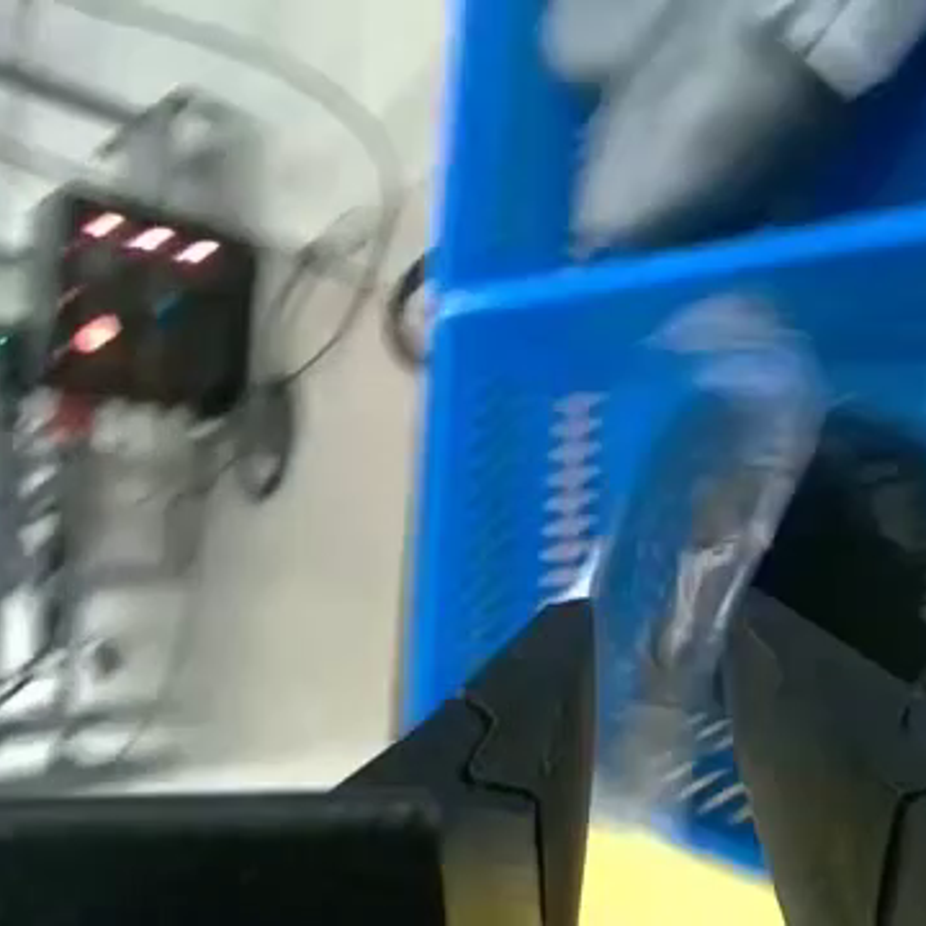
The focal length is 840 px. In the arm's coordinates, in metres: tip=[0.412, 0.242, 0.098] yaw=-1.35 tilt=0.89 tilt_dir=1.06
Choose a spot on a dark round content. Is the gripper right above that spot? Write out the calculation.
Dark round content: at (896, 546)
Spot straight below the gripper: (895, 624)
Error right in the image ≈ 0.000 m
Error up in the image ≈ 0.015 m
Image right, in the arm's axes = (cos(yaw), sin(yaw)) = (cos(-1.35), sin(-1.35)) = (0.219, -0.976)
Image up, in the arm's axes = (-sin(yaw), cos(yaw)) = (0.976, 0.219)
Move = error right × image right + error up × image up = 0.000 × (0.219, -0.976) + 0.015 × (0.976, 0.219) = (0.015, 0.003) m
Target = tip + move = (0.412, 0.242) + (0.015, 0.003) = (0.427, 0.245) m
Length of the move = √(0.015² + 0.003²) = 0.015 m
Lined up (within 0.02 m)? 0.015 < 0.02, so yes
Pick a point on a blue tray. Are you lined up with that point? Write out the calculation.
Blue tray: at (505, 490)
Spot straight below the gripper: (895, 624)
Error right in the image ≈ -0.094 m
Error up in the image ≈ 0.037 m
Image right, in the arm's axes = (cos(yaw), sin(yaw)) = (cos(-1.35), sin(-1.35)) = (0.219, -0.976)
Image up, in the arm's axes = (-sin(yaw), cos(yaw)) = (0.976, 0.219)
Move = error right × image right + error up × image up = -0.094 × (0.219, -0.976) + 0.037 × (0.976, 0.219) = (0.016, 0.100) m
Target = tip + move = (0.412, 0.242) + (0.016, 0.100) = (0.428, 0.342) m
Length of the move = √(0.016² + 0.100²) = 0.101 m
Lined up (within 0.02 m)? 0.101 ≥ 0.02, so no
